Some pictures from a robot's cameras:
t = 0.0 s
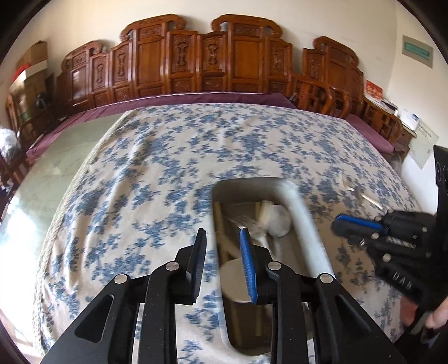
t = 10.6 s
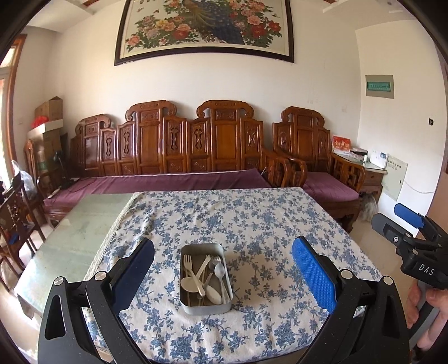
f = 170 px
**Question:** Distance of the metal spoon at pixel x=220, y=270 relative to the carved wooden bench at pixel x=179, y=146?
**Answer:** That's roughly 1276 mm.

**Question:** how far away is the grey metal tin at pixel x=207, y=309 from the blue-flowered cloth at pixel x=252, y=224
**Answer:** It comes to 408 mm.

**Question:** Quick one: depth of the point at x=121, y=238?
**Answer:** Close to 557 mm.

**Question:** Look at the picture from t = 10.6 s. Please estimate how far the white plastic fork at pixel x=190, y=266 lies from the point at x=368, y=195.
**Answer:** I'd say 1912 mm.

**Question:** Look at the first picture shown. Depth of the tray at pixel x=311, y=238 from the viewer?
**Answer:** It's roughly 186 mm from the lens.

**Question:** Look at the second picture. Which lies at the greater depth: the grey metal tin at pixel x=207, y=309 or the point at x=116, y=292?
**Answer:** The grey metal tin at pixel x=207, y=309 is farther.

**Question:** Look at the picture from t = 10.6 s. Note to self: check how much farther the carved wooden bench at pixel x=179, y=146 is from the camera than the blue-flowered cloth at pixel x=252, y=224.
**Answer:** It's 811 mm farther away.

